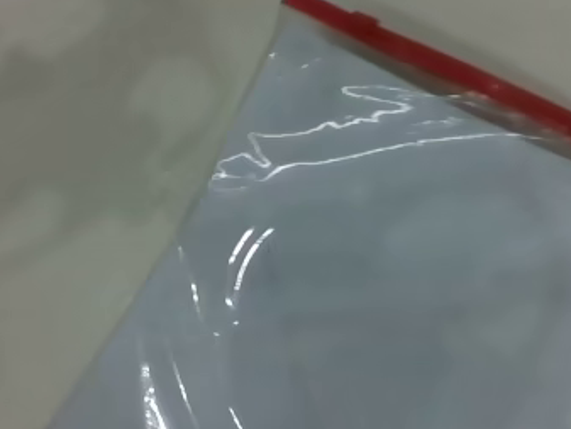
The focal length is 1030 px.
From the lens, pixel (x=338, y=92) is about 415 mm away.
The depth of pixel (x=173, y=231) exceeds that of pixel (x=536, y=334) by 81 mm.
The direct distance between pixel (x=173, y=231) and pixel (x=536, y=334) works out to 158 mm.
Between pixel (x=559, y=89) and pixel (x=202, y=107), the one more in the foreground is pixel (x=559, y=89).
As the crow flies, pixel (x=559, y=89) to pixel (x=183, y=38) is 172 mm.
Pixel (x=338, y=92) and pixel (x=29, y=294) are 162 mm apart.
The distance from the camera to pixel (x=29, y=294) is 454 mm.
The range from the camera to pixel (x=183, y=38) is 463 mm.
